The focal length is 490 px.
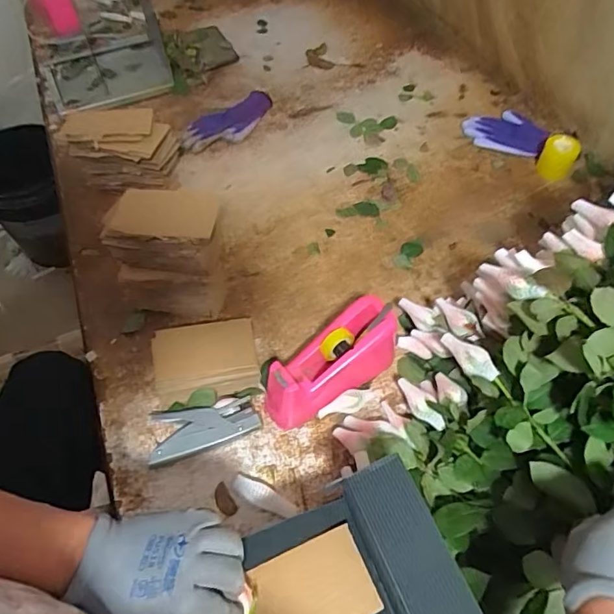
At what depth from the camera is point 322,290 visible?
31.27 inches

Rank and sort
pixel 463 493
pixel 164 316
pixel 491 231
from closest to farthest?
pixel 463 493, pixel 164 316, pixel 491 231

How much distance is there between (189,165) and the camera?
957 mm

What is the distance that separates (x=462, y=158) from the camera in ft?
3.182

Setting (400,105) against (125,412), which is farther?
(400,105)

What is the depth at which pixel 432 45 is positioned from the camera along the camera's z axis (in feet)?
3.832

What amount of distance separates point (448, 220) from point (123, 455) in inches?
25.59

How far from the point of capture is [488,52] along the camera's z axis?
111.6 centimetres

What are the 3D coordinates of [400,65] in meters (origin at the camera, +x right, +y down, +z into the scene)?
(0.218, -0.561, 1.128)

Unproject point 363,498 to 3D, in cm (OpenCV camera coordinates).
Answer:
(5.4, 18.3, 46.5)

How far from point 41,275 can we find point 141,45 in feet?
3.299

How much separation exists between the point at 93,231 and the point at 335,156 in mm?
498

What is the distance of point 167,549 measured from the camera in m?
0.382

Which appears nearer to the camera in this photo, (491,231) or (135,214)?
(135,214)

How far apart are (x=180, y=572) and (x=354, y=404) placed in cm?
34.5

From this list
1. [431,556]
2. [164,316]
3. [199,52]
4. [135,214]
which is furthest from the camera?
[199,52]

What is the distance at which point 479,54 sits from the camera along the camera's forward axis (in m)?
1.130

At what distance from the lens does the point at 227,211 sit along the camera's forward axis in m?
0.888

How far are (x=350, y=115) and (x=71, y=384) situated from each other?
742mm

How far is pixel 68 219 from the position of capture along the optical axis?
0.961 meters

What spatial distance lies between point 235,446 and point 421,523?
295 millimetres

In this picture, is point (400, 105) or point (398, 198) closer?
point (398, 198)

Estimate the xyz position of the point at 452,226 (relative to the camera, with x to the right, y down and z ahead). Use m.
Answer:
(0.258, -0.142, 0.859)
